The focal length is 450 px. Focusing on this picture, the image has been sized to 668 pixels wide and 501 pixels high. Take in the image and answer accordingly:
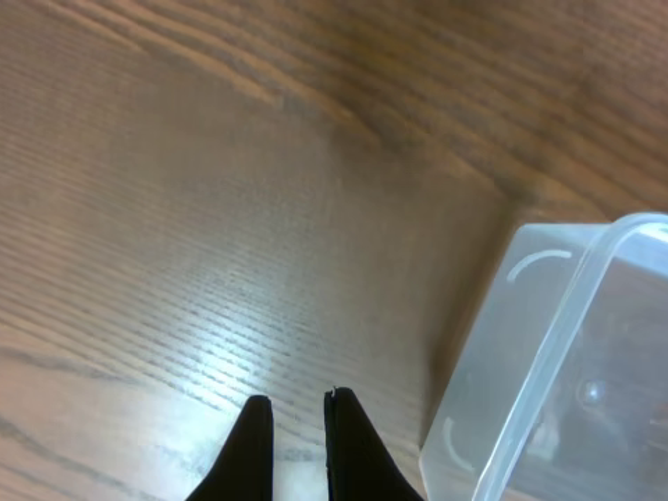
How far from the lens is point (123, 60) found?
240 millimetres

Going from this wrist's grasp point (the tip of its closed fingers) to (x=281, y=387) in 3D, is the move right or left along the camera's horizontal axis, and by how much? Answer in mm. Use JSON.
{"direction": "left", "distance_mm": 27}

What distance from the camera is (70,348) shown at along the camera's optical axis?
10.22 inches

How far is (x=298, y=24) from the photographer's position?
242 millimetres

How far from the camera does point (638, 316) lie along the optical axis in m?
0.273

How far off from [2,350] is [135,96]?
0.168 metres

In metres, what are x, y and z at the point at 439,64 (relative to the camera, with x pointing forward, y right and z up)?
(0.249, 0.057, 0.102)

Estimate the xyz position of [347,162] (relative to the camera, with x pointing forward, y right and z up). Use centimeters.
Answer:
(25.3, 0.7, 4.9)

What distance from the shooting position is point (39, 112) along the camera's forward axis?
24.1 centimetres

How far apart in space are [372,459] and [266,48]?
0.756ft

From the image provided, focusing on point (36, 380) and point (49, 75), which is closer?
point (49, 75)

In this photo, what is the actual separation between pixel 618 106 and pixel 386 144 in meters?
0.133

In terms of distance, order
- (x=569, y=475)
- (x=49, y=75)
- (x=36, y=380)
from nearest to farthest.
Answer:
1. (x=49, y=75)
2. (x=36, y=380)
3. (x=569, y=475)

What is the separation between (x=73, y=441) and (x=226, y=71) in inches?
9.34

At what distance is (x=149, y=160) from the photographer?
248 millimetres

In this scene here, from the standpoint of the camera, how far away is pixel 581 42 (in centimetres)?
25.1

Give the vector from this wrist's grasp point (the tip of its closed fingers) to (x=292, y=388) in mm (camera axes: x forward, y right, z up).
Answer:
(175, -21, -49)

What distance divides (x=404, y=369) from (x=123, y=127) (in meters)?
0.212

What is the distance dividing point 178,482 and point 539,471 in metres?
0.225

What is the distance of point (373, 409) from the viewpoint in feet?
0.900

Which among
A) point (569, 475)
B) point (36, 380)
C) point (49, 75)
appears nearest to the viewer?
point (49, 75)

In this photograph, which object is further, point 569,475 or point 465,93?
point 569,475

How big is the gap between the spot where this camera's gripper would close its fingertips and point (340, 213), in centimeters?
17.1

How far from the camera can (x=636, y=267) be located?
0.880ft

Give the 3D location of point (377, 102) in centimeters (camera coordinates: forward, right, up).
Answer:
(25.0, 2.4, 8.2)

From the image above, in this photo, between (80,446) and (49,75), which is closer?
(49,75)

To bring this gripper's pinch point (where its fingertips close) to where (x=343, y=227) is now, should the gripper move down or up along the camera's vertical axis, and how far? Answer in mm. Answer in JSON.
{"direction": "up", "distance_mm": 47}
